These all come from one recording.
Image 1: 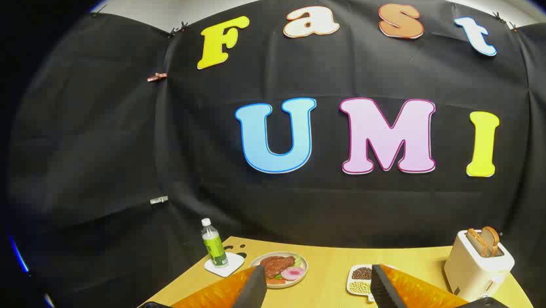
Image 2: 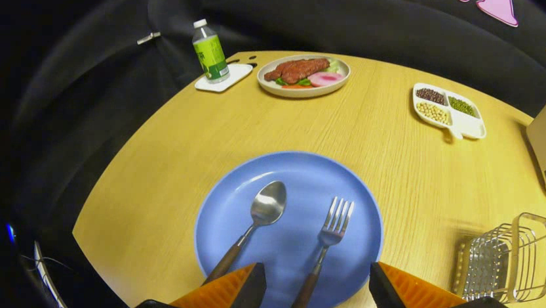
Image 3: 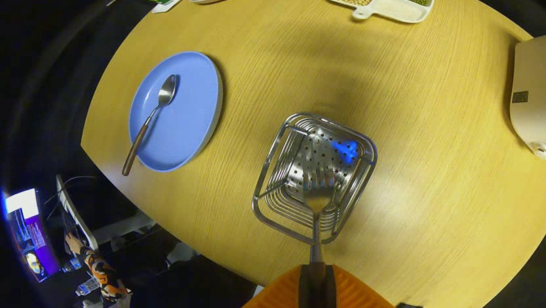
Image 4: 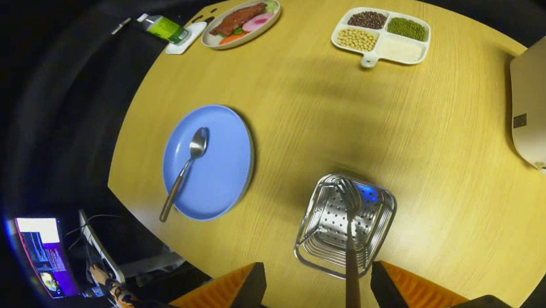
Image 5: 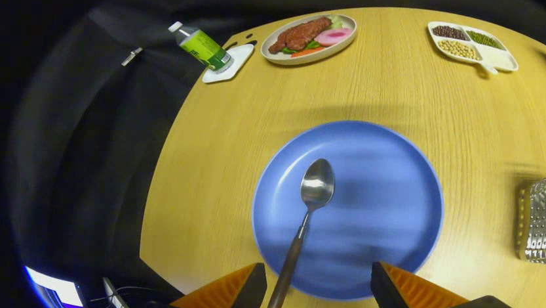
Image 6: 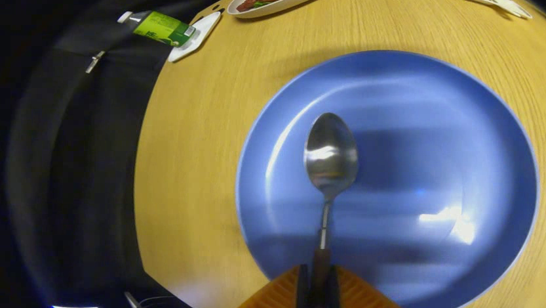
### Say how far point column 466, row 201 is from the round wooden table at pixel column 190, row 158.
Approx. 28.5 cm.

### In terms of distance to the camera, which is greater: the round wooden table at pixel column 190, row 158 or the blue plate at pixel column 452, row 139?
The round wooden table.

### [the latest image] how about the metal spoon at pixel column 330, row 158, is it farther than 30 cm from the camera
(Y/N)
N.

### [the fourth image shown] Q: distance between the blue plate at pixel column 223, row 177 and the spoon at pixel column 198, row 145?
Approx. 8.7 cm.

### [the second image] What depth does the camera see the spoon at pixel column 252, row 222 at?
Approx. 23.6 cm.

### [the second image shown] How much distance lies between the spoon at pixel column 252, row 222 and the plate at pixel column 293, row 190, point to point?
Approx. 6.6 cm.

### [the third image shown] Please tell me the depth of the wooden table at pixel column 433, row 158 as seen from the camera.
Approx. 19.8 cm.

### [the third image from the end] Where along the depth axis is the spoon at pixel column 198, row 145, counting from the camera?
Approx. 37.4 cm.

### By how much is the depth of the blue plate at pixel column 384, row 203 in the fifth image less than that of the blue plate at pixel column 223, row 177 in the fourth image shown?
15.6 cm.

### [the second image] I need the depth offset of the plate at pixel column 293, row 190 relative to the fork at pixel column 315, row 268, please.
Approx. 7.4 cm.

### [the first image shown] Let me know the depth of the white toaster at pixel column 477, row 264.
Approx. 24.9 cm.

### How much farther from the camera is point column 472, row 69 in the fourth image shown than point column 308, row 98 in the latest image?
5.6 cm.

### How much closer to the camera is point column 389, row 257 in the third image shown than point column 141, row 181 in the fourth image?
25.8 cm.

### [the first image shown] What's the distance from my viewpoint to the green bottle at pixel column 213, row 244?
Approx. 66.5 cm.

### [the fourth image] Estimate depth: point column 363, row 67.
Approx. 29.5 cm.

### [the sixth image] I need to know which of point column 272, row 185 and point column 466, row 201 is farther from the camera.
Point column 272, row 185.

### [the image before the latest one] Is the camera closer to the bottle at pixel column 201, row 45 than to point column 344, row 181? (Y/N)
N.

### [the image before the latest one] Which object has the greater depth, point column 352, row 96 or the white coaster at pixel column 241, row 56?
The white coaster at pixel column 241, row 56.

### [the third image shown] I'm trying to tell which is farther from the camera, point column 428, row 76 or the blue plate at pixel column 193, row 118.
The blue plate at pixel column 193, row 118.

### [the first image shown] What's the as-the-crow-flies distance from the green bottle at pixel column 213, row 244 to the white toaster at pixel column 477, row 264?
Approx. 79.0 cm.

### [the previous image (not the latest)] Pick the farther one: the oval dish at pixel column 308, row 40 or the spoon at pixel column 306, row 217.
The oval dish.

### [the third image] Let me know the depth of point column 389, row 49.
Approx. 22.2 cm.

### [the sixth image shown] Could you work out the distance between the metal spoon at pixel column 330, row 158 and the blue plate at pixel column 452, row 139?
Approx. 8.5 cm.

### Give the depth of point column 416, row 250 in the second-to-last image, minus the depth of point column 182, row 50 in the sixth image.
-23.9 cm.

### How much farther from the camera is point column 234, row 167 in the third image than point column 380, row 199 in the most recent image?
16.3 cm.

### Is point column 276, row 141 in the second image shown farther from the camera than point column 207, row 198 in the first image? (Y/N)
N.

